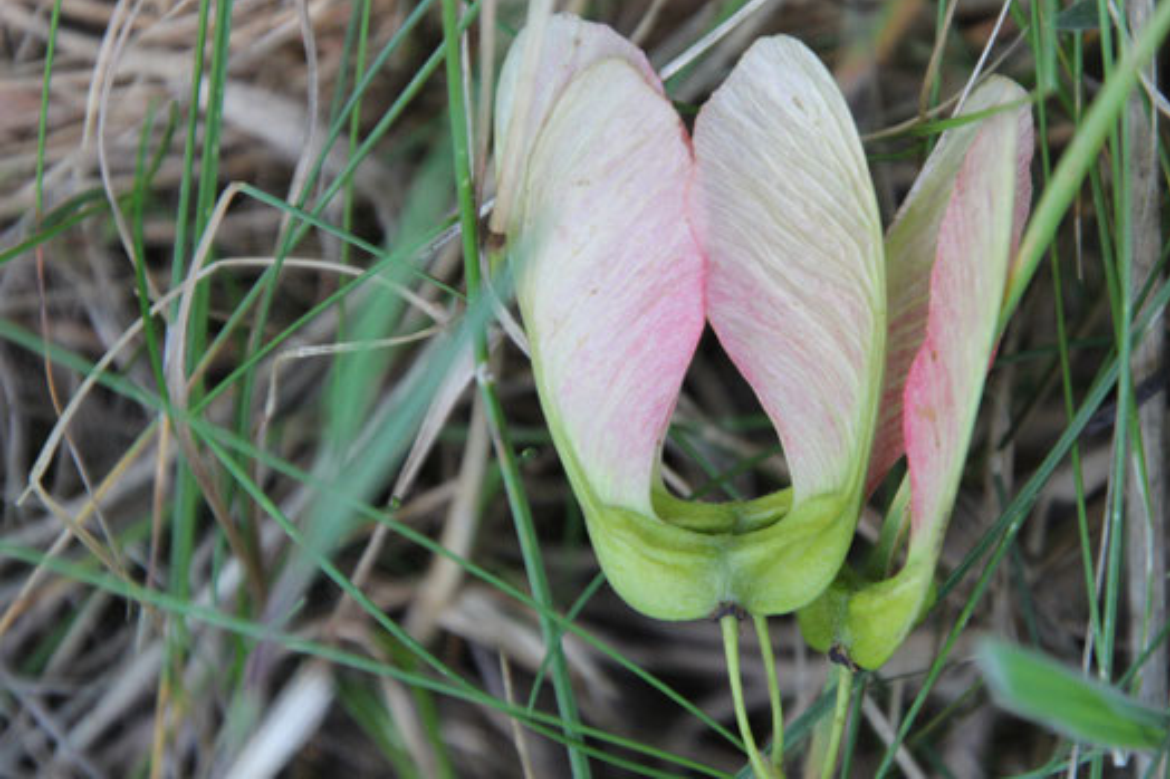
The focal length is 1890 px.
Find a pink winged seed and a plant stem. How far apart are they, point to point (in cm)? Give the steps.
Pink winged seed: at (796, 255), depth ≈ 10.5 cm
Plant stem: at (773, 693), depth ≈ 10.6 cm
Difference in the image plane ≈ 2.5 cm
Depth difference = 10.6 - 10.5 = 0.1 cm
Total distance = √(difference in the image plane² + depth difference²) = √(2.5² + 0.1²) = 2.5 cm
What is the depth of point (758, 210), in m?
0.105
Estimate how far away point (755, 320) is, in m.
0.108
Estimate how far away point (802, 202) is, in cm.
10.5
